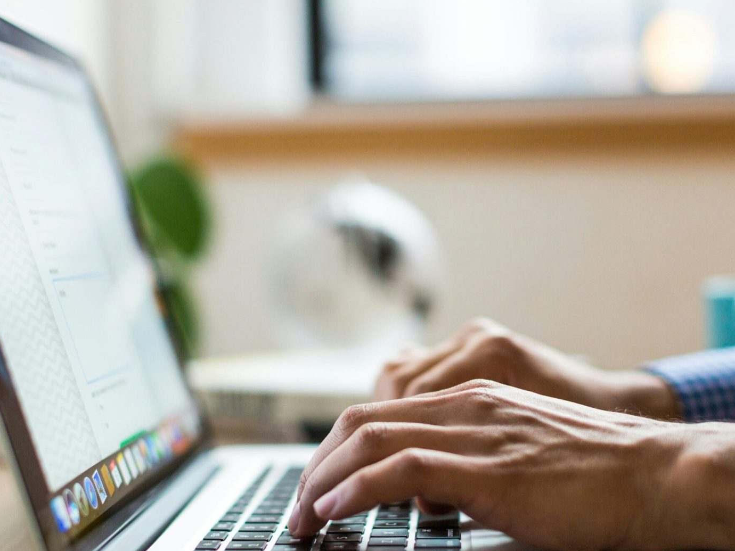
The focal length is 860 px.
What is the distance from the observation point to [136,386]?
56 cm

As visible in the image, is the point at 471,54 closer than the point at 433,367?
No

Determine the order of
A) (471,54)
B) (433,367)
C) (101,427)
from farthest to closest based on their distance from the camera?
(471,54), (433,367), (101,427)

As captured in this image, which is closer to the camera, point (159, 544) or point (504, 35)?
point (159, 544)

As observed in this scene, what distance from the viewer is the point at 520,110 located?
1.47 metres

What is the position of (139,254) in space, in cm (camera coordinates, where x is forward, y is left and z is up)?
(69, 18, 2)

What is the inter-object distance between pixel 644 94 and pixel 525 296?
15.9 inches

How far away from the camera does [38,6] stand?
131 cm

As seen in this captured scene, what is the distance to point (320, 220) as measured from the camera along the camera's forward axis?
3.57 feet

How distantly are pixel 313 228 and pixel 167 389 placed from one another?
477 mm

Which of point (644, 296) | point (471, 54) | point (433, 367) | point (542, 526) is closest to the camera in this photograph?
point (542, 526)

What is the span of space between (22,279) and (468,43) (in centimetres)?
140

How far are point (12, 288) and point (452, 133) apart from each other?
1147mm

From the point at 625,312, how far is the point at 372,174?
492mm

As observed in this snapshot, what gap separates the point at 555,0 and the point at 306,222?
0.95m

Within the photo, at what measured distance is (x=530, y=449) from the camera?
41cm

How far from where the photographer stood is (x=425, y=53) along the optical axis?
1746 millimetres

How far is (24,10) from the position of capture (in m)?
1.26

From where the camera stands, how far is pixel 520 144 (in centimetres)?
147

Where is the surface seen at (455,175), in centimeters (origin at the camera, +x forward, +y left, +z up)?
(150, -15, 17)

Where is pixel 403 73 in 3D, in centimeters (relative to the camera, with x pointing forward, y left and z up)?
(177, -7, 41)

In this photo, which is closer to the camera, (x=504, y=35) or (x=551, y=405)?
(x=551, y=405)

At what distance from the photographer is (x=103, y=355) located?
51 centimetres
